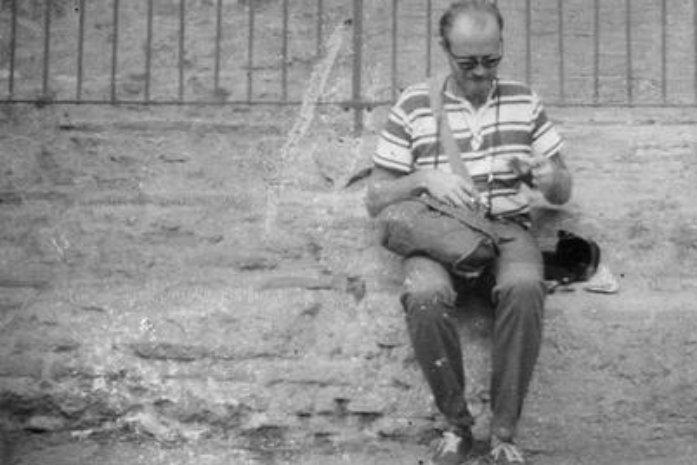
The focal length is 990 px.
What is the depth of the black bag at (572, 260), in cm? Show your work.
Endpoints: (543, 257), (600, 257)
Real size ~ 22.1 cm
Size in the image = 600 - 543 = 57 px
Distance = focal length * real size / size in the image = 990 * 22.1 / 57 = 383.8 cm
